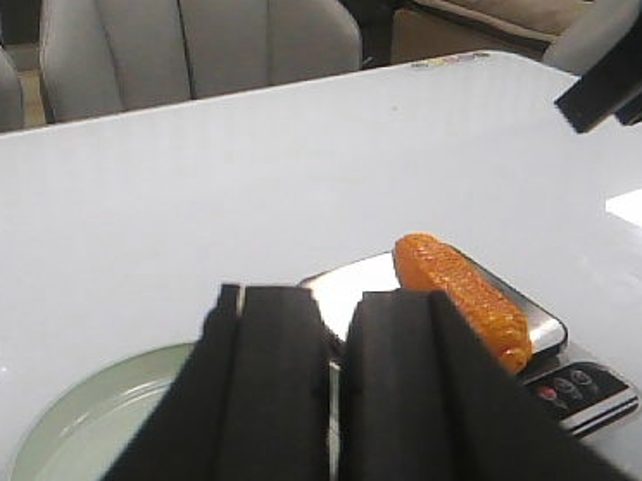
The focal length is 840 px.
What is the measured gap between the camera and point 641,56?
393mm

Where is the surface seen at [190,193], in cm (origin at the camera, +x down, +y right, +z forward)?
(-4.3, -11.9, 77.4)

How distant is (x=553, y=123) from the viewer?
0.951 meters

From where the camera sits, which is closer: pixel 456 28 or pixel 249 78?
pixel 249 78

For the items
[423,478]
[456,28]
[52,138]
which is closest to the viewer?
[423,478]

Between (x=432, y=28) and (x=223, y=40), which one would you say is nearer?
(x=223, y=40)

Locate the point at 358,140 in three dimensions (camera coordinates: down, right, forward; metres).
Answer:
(-0.106, 0.039, 0.891)

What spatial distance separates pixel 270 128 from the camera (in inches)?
35.94

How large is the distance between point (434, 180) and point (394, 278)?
0.252 meters

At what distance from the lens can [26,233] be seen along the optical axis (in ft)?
2.311

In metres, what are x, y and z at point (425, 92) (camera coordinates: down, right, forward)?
(-0.183, 0.129, 1.032)

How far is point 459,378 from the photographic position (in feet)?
0.314

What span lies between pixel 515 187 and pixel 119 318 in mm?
395

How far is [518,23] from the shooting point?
172.8cm

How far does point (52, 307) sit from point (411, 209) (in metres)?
0.316

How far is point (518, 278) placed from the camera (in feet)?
2.170

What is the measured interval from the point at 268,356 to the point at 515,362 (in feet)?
1.298

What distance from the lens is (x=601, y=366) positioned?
532mm

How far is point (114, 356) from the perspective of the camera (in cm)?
56.6

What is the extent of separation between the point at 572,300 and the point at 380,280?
6.12 inches

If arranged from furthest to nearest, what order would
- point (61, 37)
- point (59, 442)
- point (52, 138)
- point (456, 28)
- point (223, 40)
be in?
point (456, 28) > point (223, 40) > point (61, 37) > point (52, 138) > point (59, 442)

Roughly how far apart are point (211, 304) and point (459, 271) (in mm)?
189

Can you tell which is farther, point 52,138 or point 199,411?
point 52,138
